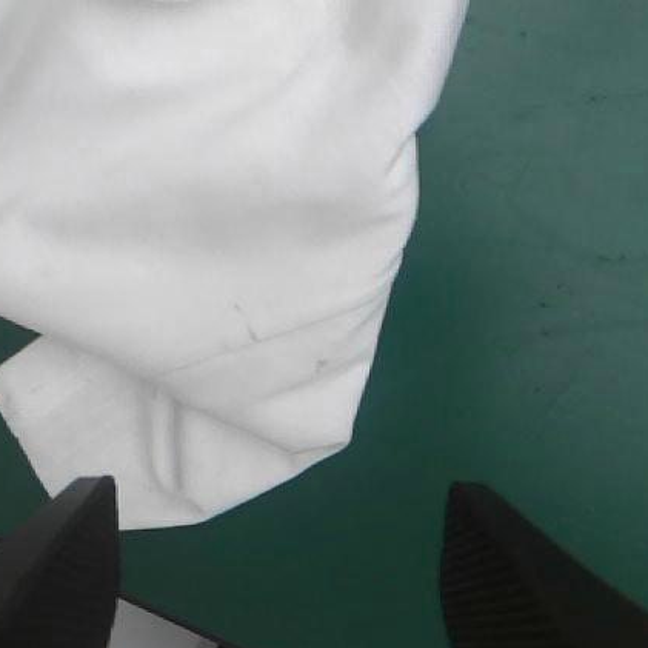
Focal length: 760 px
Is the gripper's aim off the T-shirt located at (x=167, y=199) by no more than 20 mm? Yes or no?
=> No.
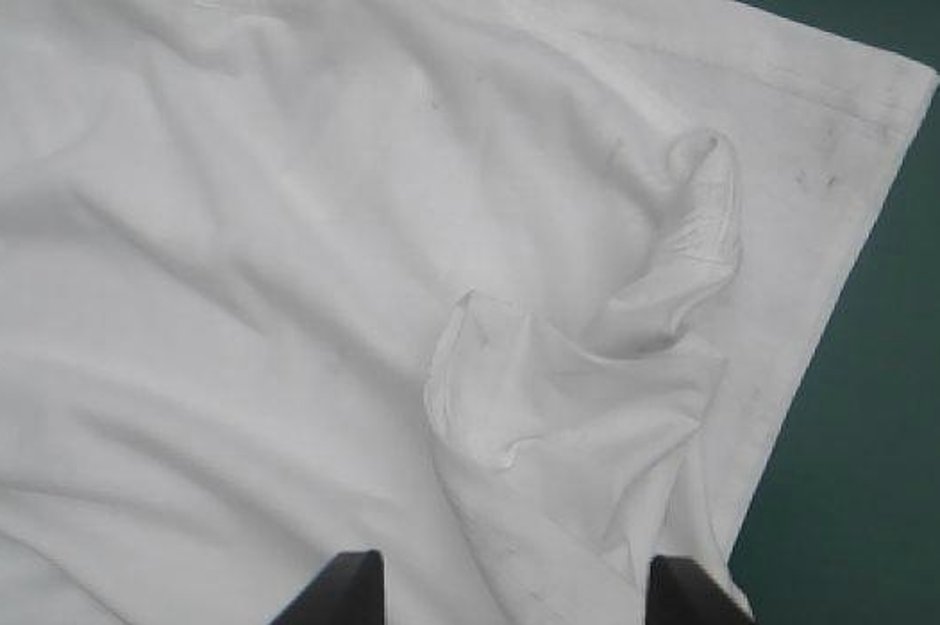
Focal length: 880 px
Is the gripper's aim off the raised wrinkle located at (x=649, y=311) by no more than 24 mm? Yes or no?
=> No.
